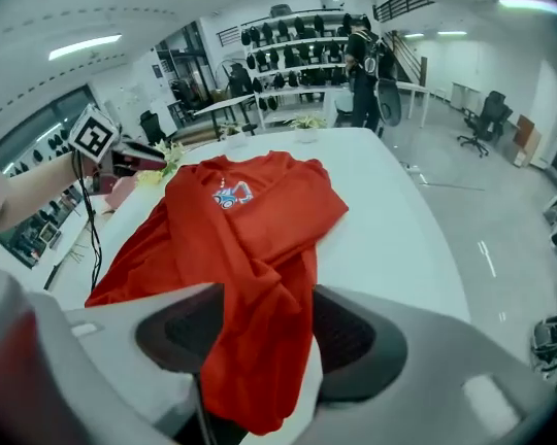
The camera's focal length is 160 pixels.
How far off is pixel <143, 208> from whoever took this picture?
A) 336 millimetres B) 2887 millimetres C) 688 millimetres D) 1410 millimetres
A
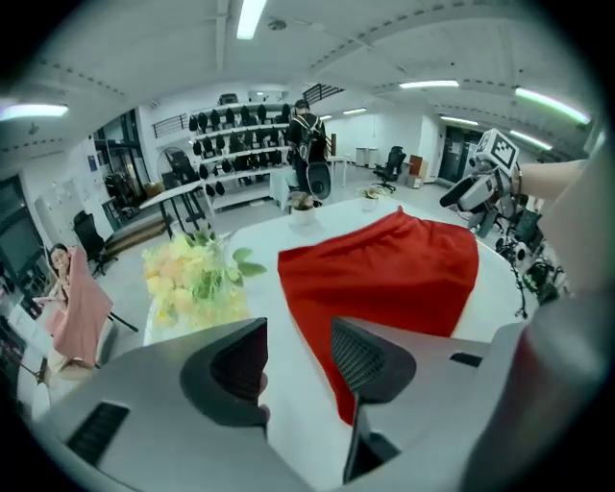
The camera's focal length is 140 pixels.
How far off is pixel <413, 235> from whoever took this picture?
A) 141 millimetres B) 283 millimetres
B
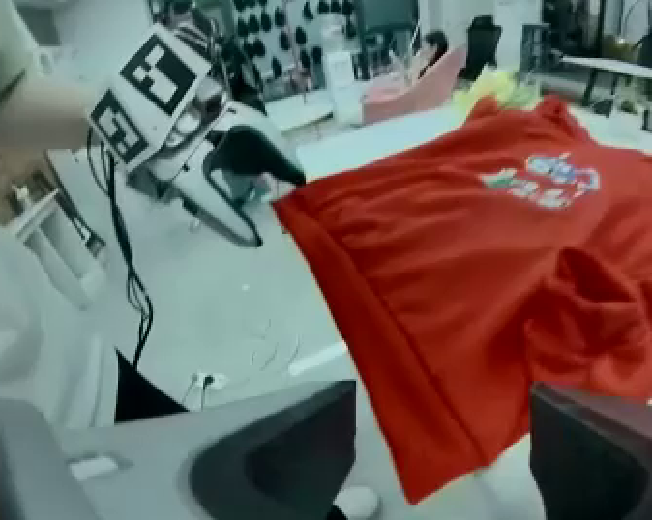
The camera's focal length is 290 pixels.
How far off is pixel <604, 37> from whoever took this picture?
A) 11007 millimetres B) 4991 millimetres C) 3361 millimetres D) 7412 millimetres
C
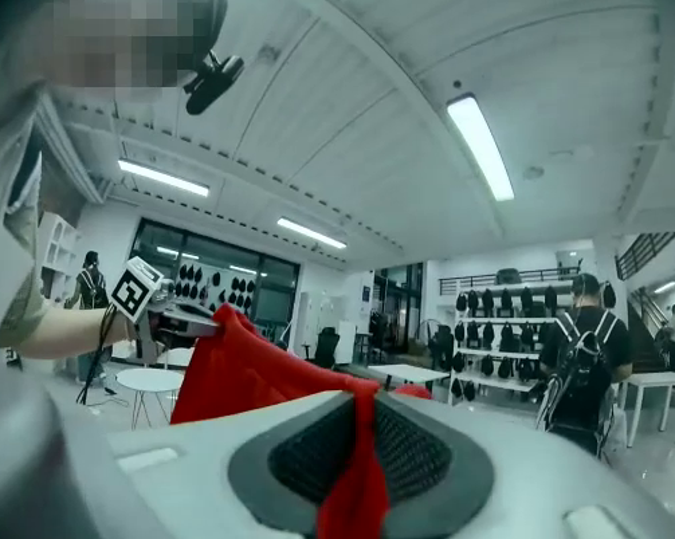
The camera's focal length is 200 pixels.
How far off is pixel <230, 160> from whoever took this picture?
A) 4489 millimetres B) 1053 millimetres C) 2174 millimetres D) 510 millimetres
C
